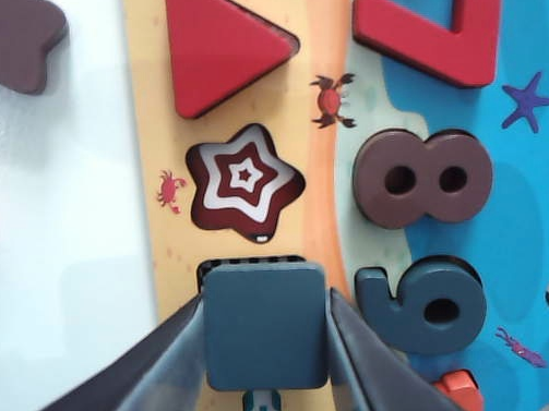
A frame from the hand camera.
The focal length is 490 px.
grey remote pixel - grey remote not visible
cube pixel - (265, 326)
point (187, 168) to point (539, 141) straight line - 106 mm
